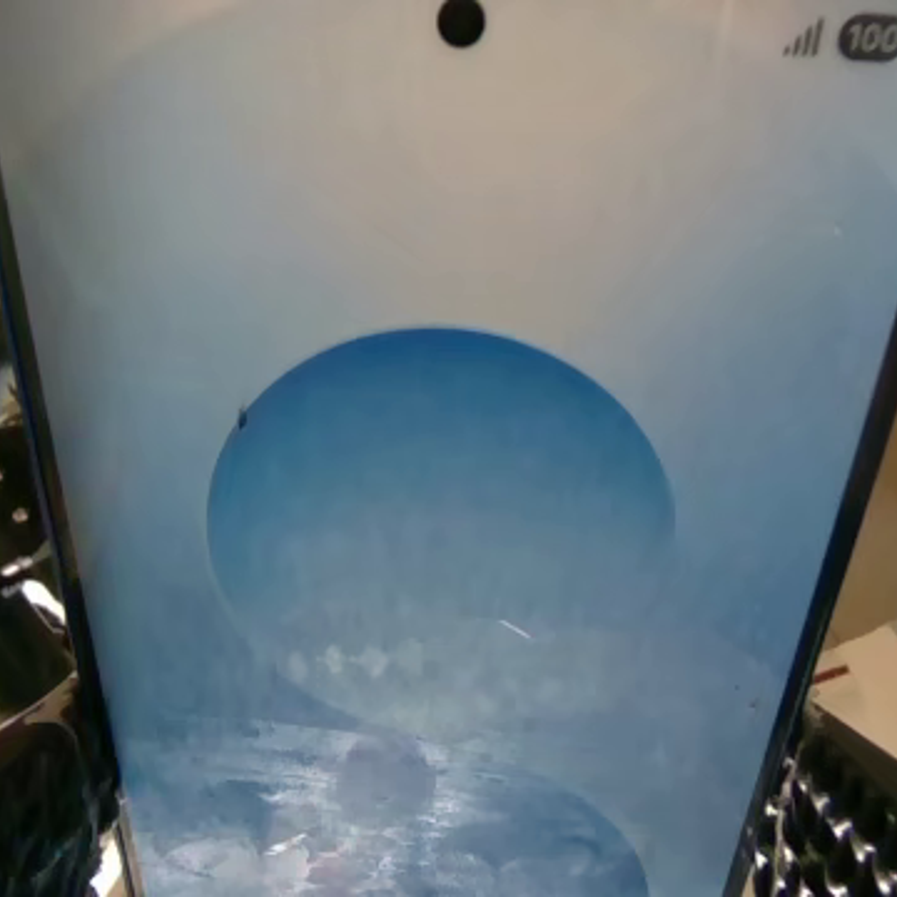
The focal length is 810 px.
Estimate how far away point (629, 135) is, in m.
0.063
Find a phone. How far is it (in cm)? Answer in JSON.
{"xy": [467, 265], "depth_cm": 6.8}
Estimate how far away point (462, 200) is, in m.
0.065
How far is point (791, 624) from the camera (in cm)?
8.1
